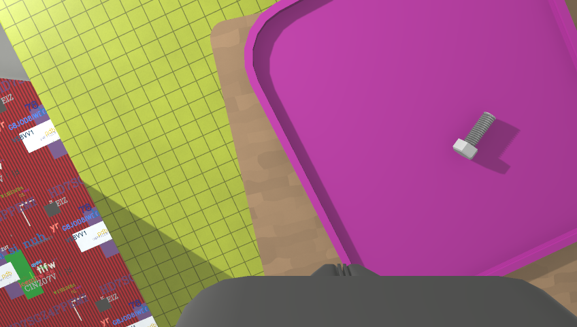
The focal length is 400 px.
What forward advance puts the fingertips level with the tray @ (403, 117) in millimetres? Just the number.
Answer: 150
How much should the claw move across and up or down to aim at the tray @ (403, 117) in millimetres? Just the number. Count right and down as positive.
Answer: (65, -56)
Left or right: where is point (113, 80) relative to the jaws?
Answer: left
